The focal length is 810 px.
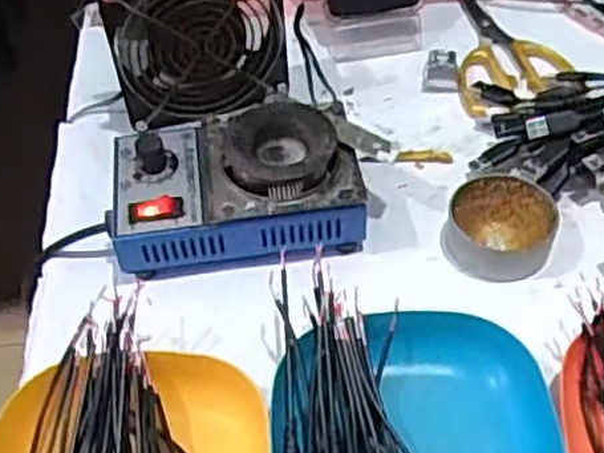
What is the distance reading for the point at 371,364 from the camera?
0.433m

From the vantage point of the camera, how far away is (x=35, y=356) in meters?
0.465

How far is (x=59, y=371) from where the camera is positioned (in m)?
0.418

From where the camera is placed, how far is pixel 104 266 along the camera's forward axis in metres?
0.510

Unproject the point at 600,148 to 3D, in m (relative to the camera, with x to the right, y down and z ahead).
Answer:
(0.186, -0.049, 0.503)

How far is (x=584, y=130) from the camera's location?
0.501 meters

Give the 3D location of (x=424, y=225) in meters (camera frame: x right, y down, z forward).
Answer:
(0.078, -0.001, 0.517)

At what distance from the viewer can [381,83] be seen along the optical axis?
60.8 cm

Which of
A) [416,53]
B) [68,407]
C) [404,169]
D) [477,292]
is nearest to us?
[68,407]

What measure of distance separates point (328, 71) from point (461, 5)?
133 mm

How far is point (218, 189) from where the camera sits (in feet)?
1.586

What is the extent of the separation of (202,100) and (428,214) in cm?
18.2

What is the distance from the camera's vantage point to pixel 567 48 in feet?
2.043

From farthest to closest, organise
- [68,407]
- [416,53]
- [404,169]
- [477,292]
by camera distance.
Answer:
[416,53] → [404,169] → [477,292] → [68,407]

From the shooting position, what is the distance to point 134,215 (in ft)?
1.553

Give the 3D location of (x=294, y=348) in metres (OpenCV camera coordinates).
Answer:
(-0.004, 0.063, 0.419)

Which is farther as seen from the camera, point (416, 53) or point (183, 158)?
point (416, 53)

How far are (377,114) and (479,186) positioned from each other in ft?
0.384

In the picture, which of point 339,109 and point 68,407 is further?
point 339,109

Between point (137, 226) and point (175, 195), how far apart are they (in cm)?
3.0

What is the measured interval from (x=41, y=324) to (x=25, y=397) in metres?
0.076

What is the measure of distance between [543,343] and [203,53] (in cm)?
29.1

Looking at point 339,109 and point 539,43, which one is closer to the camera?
point 339,109
